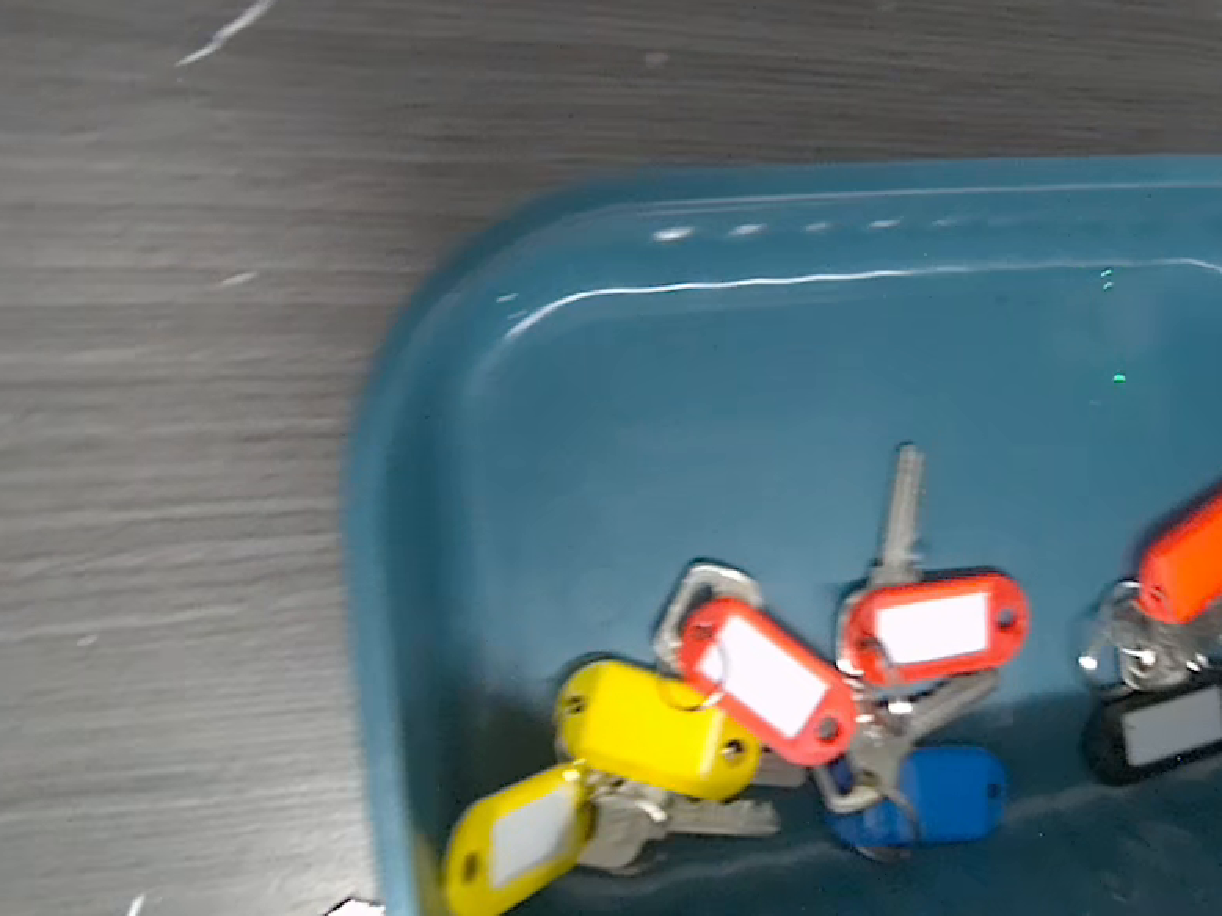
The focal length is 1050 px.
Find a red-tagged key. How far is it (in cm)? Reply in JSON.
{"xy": [753, 668], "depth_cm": 24.0}
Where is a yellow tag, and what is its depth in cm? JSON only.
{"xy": [637, 722], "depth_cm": 23.1}
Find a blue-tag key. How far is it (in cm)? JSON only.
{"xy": [951, 800], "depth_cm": 25.9}
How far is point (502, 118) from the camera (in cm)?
22.2
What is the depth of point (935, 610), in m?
0.252
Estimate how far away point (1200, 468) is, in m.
0.277
